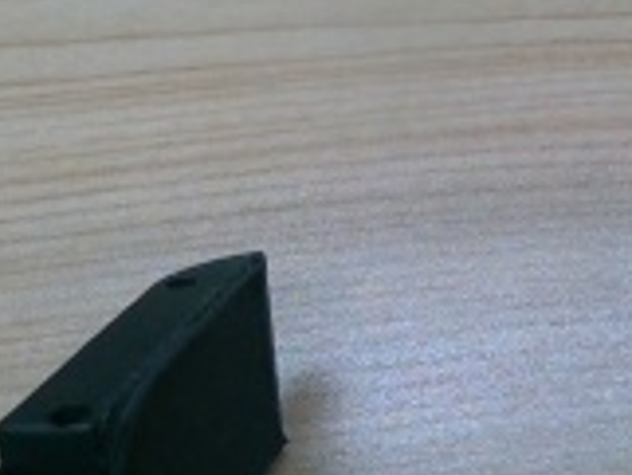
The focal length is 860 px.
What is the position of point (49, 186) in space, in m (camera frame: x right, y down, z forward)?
(-0.036, -0.007, 0.131)

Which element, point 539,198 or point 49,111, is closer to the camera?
point 539,198

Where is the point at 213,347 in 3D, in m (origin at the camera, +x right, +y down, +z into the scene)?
(-0.009, 0.010, 0.080)

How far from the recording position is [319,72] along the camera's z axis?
0.133 metres

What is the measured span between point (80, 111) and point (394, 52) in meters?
0.047

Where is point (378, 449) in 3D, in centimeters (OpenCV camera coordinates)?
(0.8, 2.5, 10.3)

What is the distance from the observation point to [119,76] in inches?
5.49

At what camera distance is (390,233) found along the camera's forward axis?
0.117 metres

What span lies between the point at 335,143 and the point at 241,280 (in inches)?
1.74

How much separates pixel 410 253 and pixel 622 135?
0.117 feet

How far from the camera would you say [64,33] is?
146 millimetres

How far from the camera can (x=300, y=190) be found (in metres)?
0.123

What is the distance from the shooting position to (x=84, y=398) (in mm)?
70

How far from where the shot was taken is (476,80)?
127 mm

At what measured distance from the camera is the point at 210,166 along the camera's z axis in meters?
0.128

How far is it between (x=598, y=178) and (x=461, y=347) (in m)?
0.032

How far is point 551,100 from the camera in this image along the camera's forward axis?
12.3 cm

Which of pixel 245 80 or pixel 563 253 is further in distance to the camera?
pixel 245 80

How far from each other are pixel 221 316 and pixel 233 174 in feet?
0.155
